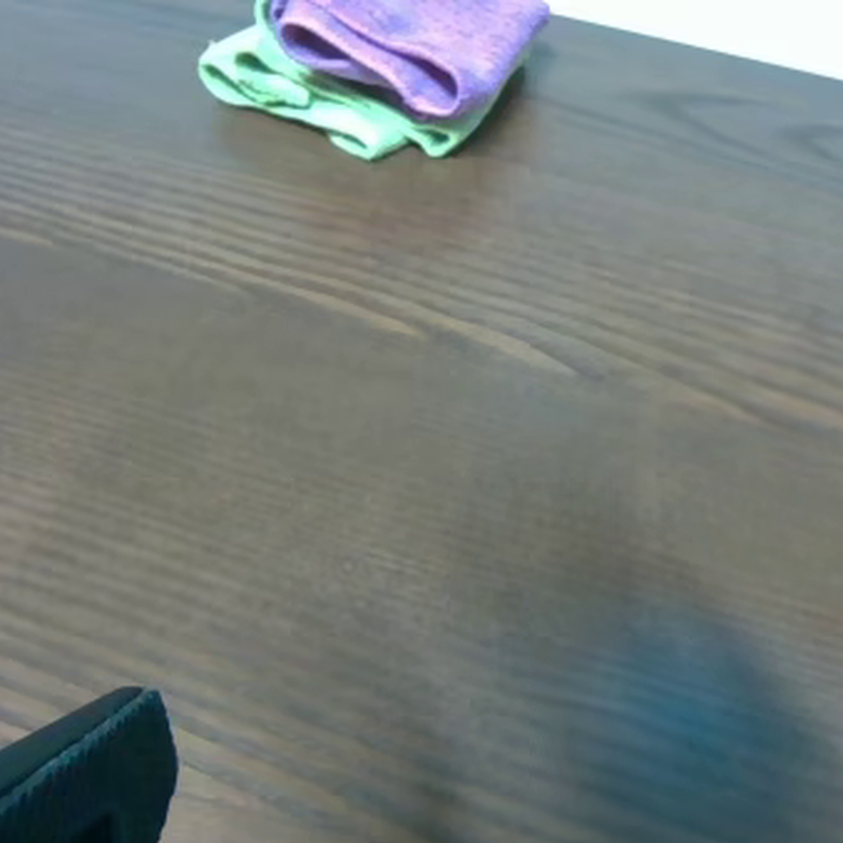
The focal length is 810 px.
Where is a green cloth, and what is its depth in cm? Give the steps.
Pixel: (257, 78)
Endpoints: (203, 55), (457, 143)
Size in the image = sqrt((457 - 203)^2 + (143 - 55)^2) = 269 px
Physical size ≈ 13.4 cm
Distance from the camera = focal length * physical size / size in the image = 810 * 13.4 / 269 = 40.3 cm
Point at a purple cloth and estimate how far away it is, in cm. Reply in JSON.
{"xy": [426, 48], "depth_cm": 37.0}
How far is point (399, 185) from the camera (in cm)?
38.6
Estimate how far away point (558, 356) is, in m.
0.321
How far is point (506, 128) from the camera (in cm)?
43.6
